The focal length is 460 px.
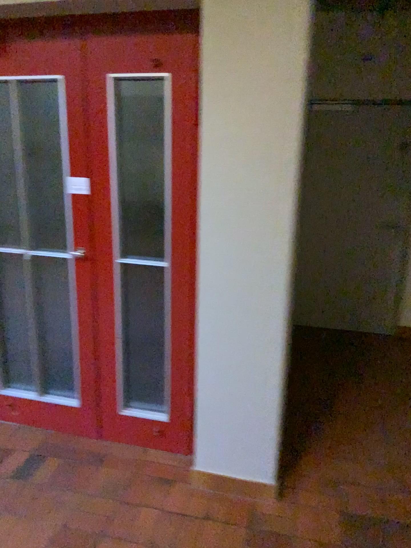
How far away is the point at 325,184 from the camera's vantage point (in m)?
4.06

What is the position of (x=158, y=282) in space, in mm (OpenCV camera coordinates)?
(-236, 74, 2324)

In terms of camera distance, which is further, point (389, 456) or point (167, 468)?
point (389, 456)

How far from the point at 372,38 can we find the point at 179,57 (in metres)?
2.45

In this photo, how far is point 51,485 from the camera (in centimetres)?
224

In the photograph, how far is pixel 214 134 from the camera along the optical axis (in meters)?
1.85

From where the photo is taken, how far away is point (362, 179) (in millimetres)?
3980

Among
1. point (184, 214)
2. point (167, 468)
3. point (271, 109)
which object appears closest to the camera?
point (271, 109)

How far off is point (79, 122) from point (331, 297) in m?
2.94

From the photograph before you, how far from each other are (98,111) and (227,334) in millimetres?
1203

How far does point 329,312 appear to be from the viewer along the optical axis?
14.3 feet

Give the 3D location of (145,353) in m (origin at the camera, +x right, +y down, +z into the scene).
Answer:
(-0.32, 0.46, 2.44)

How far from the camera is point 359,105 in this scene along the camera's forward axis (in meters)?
3.84

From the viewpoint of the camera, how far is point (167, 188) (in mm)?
2172

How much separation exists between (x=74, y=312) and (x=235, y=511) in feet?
4.17

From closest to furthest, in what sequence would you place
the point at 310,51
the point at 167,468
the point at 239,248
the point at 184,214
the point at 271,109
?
1. the point at 271,109
2. the point at 239,248
3. the point at 184,214
4. the point at 167,468
5. the point at 310,51

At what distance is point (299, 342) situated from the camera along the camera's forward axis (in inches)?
159

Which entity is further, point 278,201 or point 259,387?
point 259,387

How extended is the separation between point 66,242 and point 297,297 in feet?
8.52

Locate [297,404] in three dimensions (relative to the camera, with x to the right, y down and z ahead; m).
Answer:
(0.62, 0.91, 3.03)

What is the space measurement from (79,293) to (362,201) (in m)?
2.71

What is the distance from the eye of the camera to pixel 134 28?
79.6 inches

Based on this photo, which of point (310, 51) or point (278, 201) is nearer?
point (278, 201)
